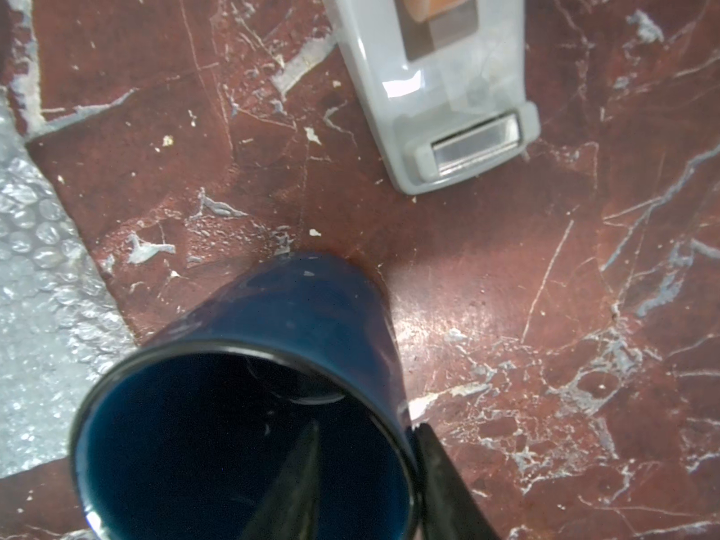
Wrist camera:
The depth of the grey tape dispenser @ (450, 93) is 101 mm.
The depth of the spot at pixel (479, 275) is 147 mm.
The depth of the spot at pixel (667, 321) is 149 mm.
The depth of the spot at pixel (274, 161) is 137 mm.
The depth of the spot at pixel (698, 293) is 144 mm.
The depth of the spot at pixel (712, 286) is 142 mm.
